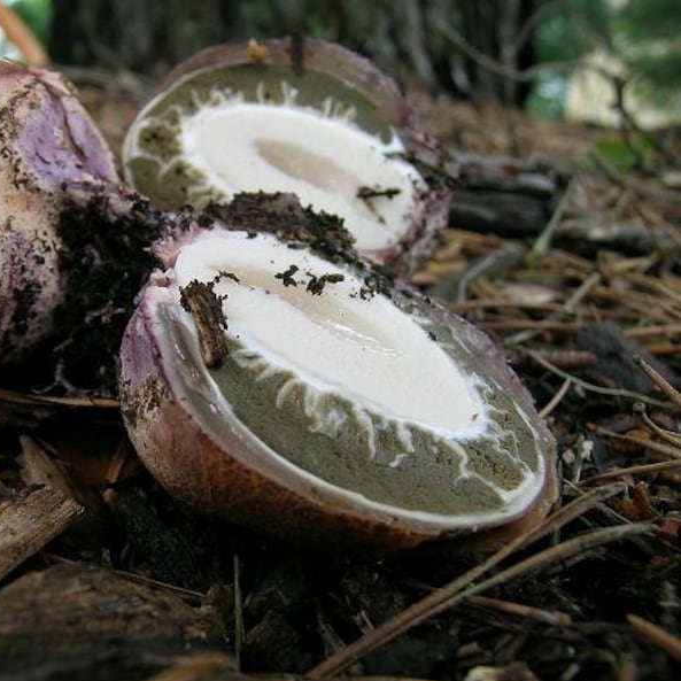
Longest side of the sliced mushroom egg half at [324, 401] — how long? Answer: 1.9 in
The white inner core at [333, 334], length end to end? Answer: 1.6 in
What's the z-distance of the white inner core at [333, 334] from the camera? Answer: 4.7 in
